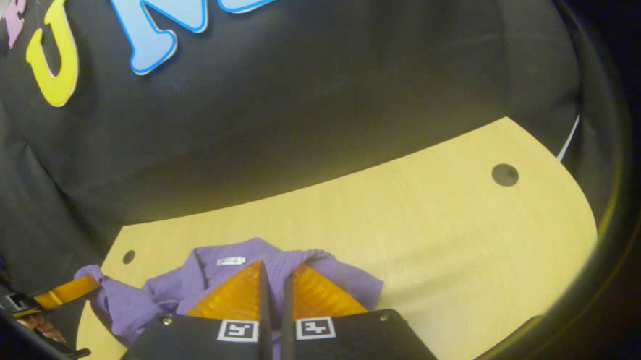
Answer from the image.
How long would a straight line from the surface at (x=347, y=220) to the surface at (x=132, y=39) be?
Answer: around 0.500 meters
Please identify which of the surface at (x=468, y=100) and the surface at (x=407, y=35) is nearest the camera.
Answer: the surface at (x=407, y=35)
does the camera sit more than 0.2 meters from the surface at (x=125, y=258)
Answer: yep
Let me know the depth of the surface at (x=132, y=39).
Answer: around 0.208 meters
